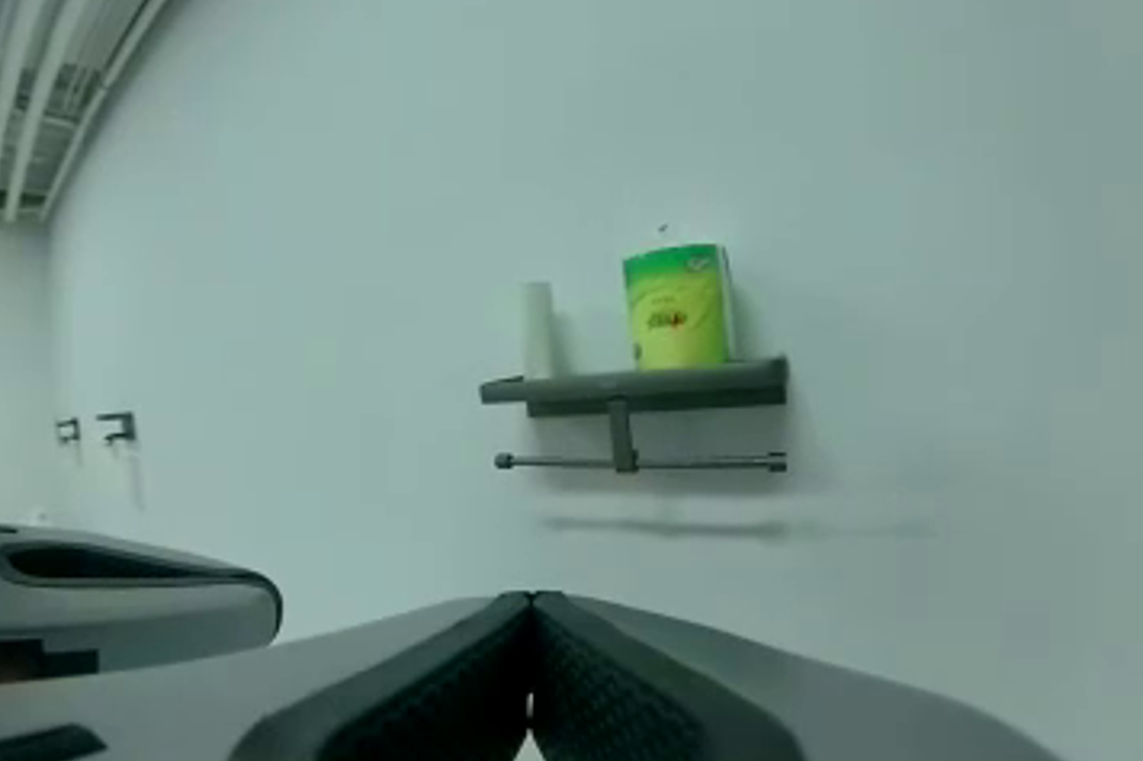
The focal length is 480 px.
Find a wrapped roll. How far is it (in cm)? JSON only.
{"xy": [675, 306], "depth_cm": 39.4}
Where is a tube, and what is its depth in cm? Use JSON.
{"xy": [540, 325], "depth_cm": 49.8}
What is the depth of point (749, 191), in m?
0.444
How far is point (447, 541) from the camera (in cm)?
63.6
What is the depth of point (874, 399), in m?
0.387
